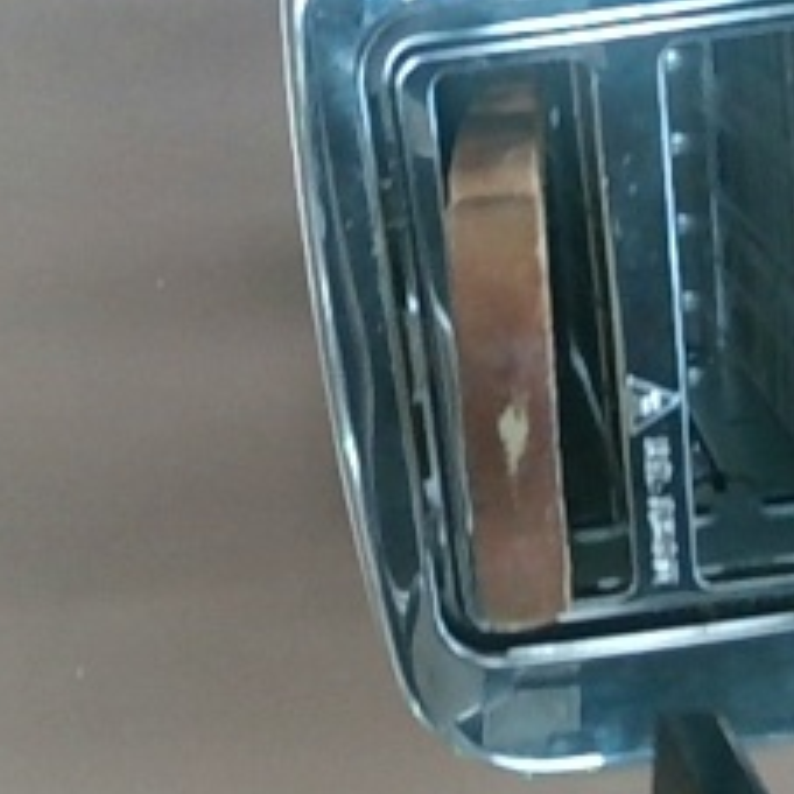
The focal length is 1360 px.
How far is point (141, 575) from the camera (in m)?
0.54
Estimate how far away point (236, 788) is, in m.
0.57
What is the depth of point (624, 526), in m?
0.35
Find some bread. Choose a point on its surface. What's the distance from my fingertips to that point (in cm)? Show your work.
Where the fingertips would meet: at (269, 739), depth ≈ 16.4 cm
Bread: at (501, 344), depth ≈ 27.5 cm
Forward = object depth − fingertip depth = 27.5 − 16.4 = 11.1 cm
Right of the fingertips ≈ 4.0 cm
Down from the fingertips ≈ -4.0 cm
Distance = √(forward² + right² + down²) = √(11.1² + 4.0² + (-4.0)²) = 12.5 cm
